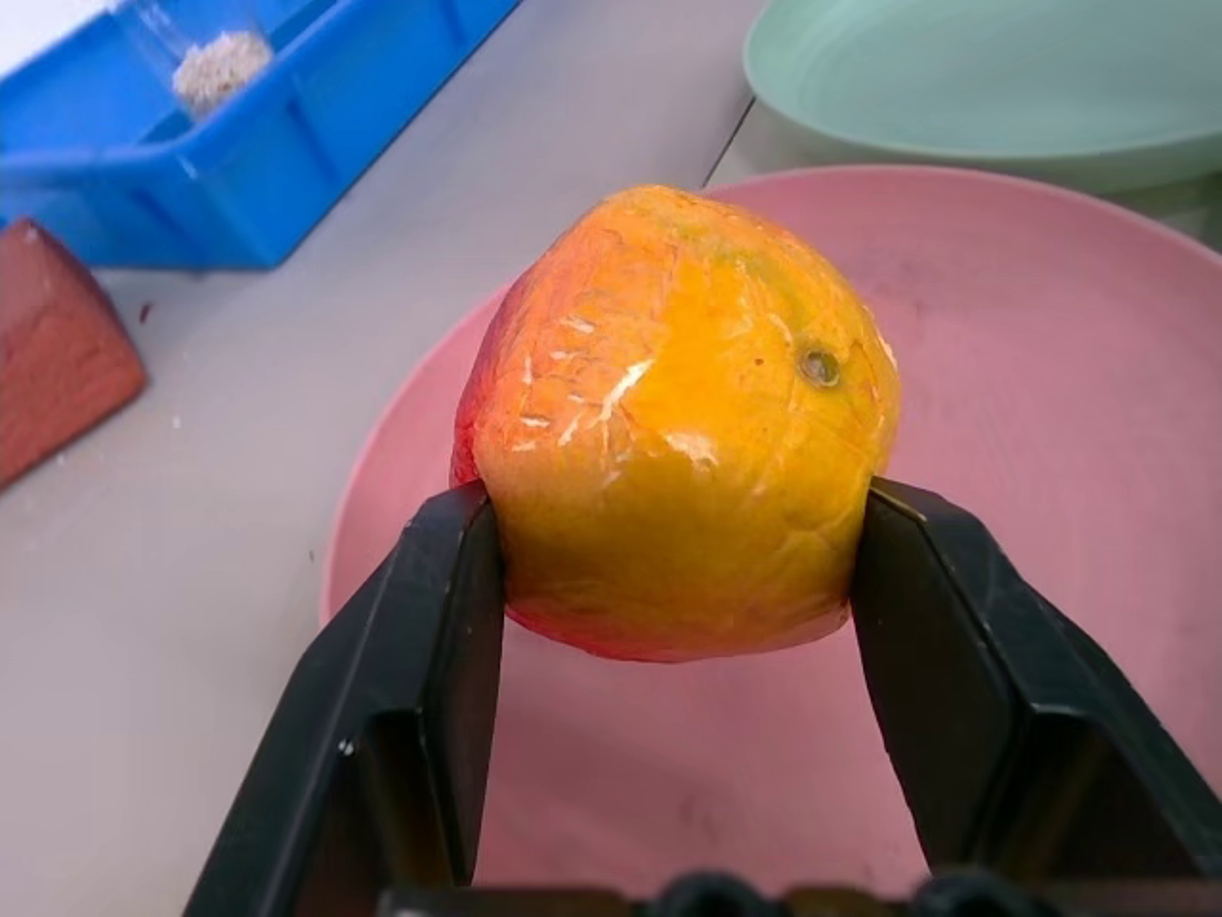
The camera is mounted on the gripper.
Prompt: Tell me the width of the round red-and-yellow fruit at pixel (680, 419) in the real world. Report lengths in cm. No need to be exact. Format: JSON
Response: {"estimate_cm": 5}

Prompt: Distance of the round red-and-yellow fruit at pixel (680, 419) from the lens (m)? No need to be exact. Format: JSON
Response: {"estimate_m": 0.08}

